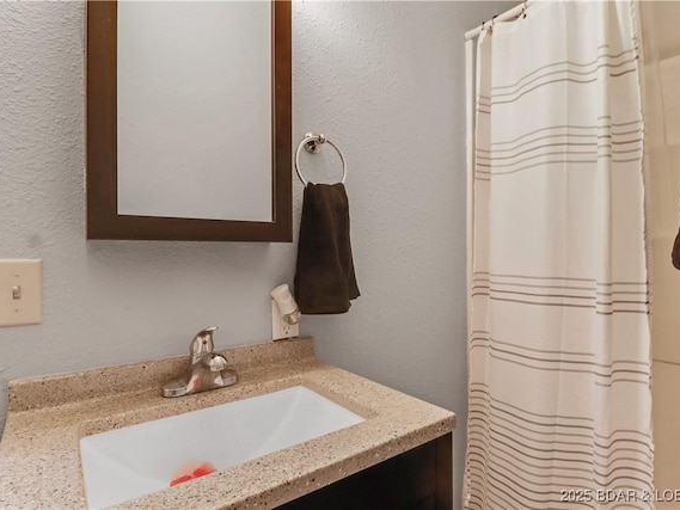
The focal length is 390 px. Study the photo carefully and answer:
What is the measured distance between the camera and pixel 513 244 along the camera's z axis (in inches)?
44.6

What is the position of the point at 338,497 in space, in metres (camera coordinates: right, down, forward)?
(0.00, 0.34, 0.53)

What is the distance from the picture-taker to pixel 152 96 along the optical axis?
2.52 feet

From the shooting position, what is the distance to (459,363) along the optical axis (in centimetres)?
136

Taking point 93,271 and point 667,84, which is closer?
point 93,271

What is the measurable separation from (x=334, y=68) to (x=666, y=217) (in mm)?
1053

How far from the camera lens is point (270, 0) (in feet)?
2.94

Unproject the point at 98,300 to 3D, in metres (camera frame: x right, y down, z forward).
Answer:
(-0.47, 0.09, 0.76)

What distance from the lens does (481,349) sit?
1.26 m

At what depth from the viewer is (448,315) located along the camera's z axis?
1.33 m

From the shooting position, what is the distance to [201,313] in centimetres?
86

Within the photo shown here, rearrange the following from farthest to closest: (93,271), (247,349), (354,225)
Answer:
1. (354,225)
2. (247,349)
3. (93,271)

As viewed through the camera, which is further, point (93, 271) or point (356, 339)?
point (356, 339)

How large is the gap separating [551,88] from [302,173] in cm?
73

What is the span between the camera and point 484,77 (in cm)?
126

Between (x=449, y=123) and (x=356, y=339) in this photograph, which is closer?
(x=356, y=339)

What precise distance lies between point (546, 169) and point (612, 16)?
413 mm

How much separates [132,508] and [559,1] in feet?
4.71

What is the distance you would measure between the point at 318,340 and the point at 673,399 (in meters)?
1.04

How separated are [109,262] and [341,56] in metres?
0.79

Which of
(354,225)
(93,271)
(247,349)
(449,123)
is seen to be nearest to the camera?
(93,271)

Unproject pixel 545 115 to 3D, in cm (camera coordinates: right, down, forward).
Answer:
(57, -39, 106)

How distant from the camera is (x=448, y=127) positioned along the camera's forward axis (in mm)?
1342
